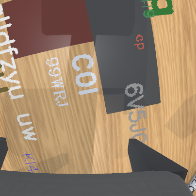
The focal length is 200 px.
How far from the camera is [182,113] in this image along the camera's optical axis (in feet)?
0.498

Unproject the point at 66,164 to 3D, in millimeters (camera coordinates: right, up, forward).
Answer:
(-25, -56, 156)

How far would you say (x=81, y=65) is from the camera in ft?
0.436

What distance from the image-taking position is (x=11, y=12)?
0.383 feet

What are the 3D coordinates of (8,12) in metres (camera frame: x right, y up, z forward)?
(-0.060, 0.059, 0.116)

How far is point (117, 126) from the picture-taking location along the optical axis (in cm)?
14.9

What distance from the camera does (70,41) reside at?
0.127 meters

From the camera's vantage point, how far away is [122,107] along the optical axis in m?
0.145

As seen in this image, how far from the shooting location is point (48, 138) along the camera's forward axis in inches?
5.81

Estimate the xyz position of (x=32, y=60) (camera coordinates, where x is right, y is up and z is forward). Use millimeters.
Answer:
(-45, 26, 129)

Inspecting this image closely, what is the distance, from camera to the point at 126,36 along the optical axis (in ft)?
0.425

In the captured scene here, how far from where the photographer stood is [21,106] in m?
0.138
